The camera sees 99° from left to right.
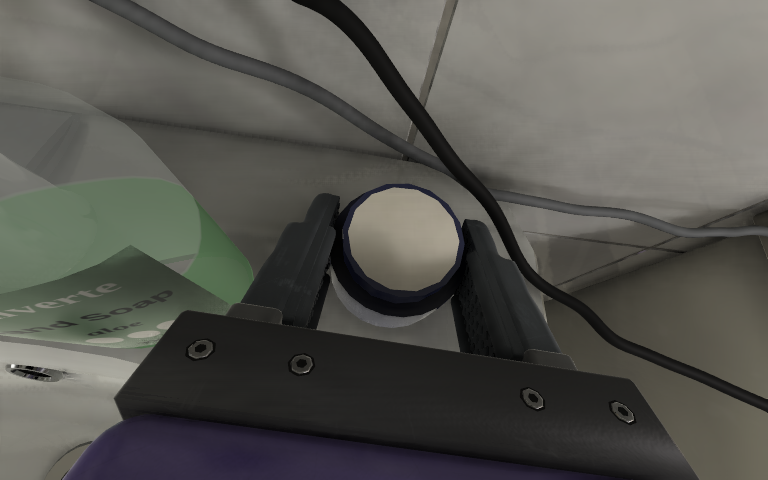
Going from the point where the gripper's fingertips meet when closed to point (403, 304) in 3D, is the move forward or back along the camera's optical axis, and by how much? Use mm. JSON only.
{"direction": "back", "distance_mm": 29}

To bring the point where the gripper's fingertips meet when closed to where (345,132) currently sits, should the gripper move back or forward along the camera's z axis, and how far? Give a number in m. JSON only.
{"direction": "forward", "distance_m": 0.045}

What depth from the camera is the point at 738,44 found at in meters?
0.132

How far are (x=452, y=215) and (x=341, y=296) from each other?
5.7 centimetres

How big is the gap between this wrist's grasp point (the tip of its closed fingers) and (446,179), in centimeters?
7.9

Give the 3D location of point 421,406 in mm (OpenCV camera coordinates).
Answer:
(6, 28, 56)

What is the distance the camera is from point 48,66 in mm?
171

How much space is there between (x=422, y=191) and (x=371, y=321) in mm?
59

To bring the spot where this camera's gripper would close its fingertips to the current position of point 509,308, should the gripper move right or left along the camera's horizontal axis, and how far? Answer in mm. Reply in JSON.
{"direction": "right", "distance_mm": 31}

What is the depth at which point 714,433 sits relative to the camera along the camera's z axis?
26.9cm

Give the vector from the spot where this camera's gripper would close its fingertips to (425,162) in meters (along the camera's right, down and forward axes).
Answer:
(0.014, -0.035, 0.006)

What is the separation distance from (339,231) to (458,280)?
5.1 centimetres

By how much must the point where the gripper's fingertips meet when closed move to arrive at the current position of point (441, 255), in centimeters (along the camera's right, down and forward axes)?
(1.5, 0.9, -3.3)

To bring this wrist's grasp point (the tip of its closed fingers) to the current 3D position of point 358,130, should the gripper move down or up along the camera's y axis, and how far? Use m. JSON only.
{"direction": "up", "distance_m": 0.062}

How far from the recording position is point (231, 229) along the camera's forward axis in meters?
0.185

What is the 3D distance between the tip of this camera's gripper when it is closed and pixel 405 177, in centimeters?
6.9

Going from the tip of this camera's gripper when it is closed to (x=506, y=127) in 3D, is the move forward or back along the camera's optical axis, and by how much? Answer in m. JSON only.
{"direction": "forward", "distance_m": 0.031}

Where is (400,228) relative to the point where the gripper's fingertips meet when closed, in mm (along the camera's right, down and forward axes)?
(0, -1, -31)

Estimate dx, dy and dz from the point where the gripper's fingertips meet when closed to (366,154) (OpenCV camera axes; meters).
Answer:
(-0.017, -0.053, 0.061)

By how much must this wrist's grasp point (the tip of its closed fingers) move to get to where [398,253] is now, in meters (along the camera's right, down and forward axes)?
(-0.001, 0.008, -0.035)
